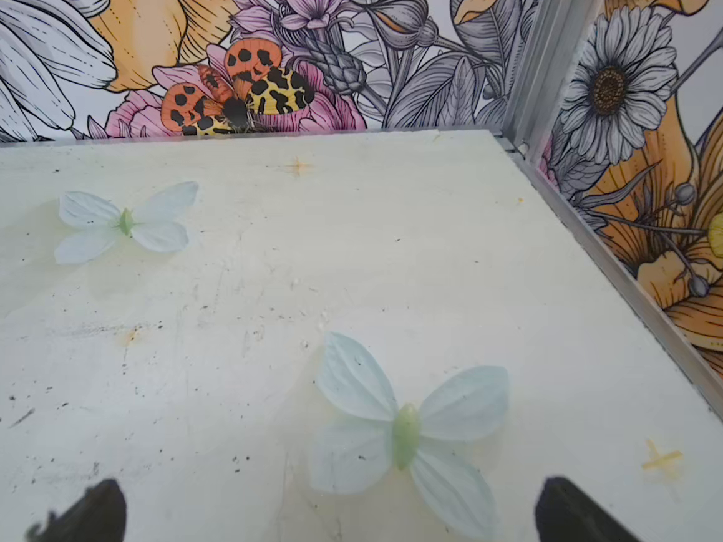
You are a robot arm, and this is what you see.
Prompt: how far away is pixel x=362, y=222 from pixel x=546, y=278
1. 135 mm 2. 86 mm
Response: 1

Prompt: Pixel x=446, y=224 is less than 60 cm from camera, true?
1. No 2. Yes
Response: 2

